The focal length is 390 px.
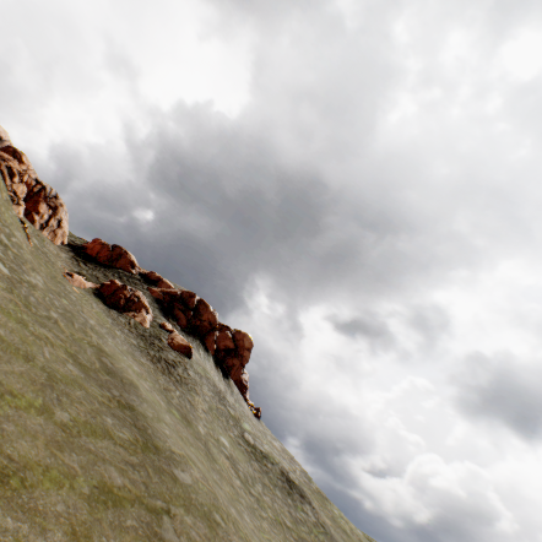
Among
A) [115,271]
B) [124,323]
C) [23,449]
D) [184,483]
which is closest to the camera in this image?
[23,449]

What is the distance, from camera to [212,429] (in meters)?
31.0

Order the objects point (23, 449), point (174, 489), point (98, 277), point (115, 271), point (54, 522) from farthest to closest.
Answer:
point (115, 271), point (98, 277), point (174, 489), point (23, 449), point (54, 522)

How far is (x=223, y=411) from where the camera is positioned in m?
36.7

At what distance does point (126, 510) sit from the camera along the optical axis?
12.3 meters

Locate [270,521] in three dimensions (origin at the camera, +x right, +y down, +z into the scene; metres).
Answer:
(-0.27, 16.20, 26.38)

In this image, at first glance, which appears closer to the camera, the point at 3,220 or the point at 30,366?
the point at 30,366

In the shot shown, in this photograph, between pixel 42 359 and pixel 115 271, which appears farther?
pixel 115 271

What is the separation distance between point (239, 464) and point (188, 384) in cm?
792

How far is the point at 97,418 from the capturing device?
15.9 metres

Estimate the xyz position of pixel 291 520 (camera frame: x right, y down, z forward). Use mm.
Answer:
(1202, 17995, 29614)

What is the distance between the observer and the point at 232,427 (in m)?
35.6

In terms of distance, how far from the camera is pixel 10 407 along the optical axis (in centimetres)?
1162

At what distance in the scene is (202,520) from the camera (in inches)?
611

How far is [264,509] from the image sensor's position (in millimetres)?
27176

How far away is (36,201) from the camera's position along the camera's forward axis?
4121 centimetres

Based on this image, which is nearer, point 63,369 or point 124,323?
point 63,369

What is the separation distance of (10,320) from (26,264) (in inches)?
411

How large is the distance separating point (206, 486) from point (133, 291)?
89.3ft

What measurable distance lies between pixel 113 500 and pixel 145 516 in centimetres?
133

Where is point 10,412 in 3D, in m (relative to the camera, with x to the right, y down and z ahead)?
(-8.00, 4.31, 11.42)

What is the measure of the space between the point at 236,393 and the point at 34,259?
1299 inches

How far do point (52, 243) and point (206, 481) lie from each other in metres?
35.3
